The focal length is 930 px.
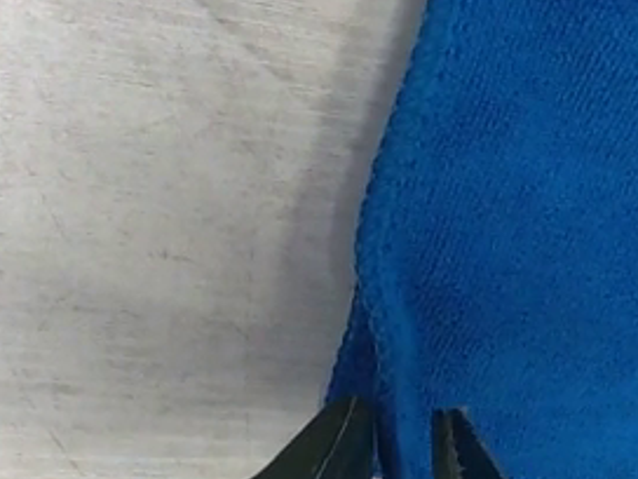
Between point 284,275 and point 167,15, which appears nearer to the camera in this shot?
point 167,15

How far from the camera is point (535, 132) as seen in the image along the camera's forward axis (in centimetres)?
14.4

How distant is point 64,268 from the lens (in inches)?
5.66

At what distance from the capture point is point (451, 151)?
143 millimetres

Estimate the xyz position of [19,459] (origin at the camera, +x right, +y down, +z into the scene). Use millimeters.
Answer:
(-49, 37, 157)

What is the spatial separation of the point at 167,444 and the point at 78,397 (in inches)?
0.71

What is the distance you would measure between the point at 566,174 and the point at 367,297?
0.038m

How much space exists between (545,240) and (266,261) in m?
0.047

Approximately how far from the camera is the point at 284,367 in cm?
16.0

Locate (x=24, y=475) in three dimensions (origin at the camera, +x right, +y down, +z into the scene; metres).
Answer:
(-0.049, 0.040, 0.159)

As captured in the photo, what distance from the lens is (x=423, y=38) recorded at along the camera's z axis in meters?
0.135

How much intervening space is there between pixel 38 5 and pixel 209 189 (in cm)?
3.4

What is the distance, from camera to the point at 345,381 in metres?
0.159

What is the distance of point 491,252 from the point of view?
0.152 m

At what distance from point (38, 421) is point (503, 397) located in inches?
3.17

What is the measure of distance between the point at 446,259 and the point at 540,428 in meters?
0.045

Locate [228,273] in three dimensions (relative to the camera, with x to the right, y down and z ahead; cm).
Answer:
(-1.4, 0.6, 15.0)

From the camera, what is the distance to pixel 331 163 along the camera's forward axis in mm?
145

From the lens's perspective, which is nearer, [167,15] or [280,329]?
[167,15]

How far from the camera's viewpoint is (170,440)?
16.2cm
